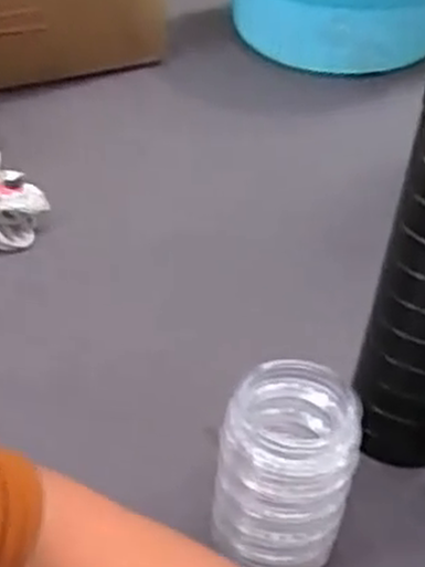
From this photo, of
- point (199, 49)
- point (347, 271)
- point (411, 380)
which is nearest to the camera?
point (411, 380)

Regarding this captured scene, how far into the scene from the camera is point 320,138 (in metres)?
0.907

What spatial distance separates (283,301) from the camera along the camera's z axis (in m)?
0.876

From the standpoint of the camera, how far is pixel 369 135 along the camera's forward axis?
885 millimetres

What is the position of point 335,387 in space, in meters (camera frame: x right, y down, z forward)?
(0.063, 0.055, 0.456)

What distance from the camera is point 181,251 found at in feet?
2.952

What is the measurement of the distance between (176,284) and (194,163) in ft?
0.423

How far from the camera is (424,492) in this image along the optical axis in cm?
54.4

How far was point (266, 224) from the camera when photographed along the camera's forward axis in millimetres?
894

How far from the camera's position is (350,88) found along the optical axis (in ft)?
3.079

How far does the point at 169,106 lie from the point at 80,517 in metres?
0.657

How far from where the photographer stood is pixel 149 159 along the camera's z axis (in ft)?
3.003

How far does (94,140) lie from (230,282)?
204 millimetres

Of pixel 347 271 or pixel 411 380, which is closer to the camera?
pixel 411 380

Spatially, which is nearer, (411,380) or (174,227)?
(411,380)

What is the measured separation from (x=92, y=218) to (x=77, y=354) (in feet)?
0.461

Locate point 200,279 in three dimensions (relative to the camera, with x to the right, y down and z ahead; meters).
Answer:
(-0.013, -0.003, 0.890)

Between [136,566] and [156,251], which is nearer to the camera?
[136,566]

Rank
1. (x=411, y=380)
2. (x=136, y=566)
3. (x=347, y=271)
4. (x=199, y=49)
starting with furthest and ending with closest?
(x=199, y=49)
(x=347, y=271)
(x=411, y=380)
(x=136, y=566)

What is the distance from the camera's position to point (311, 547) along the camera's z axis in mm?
460

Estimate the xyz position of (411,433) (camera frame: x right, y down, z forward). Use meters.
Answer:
(0.118, 0.091, 0.531)

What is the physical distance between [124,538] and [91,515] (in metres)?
0.018

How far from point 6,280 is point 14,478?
538 millimetres
